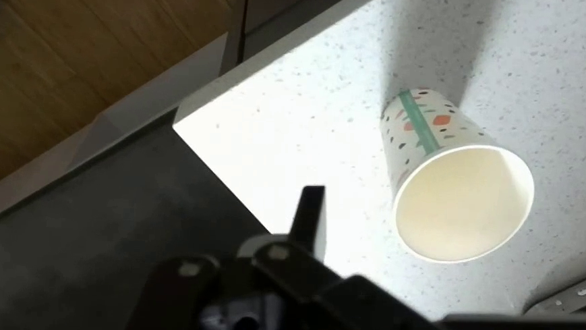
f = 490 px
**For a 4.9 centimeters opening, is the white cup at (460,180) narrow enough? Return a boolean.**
false

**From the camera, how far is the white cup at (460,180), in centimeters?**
33.1

